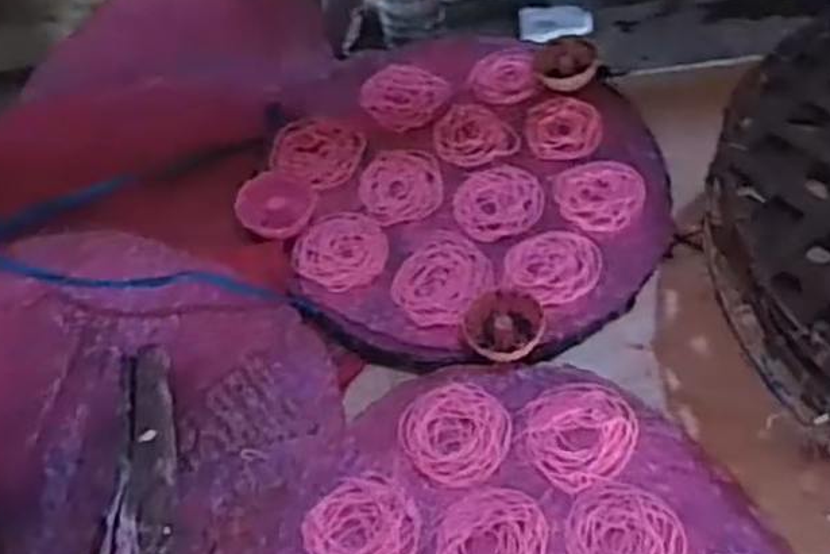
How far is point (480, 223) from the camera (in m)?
0.755
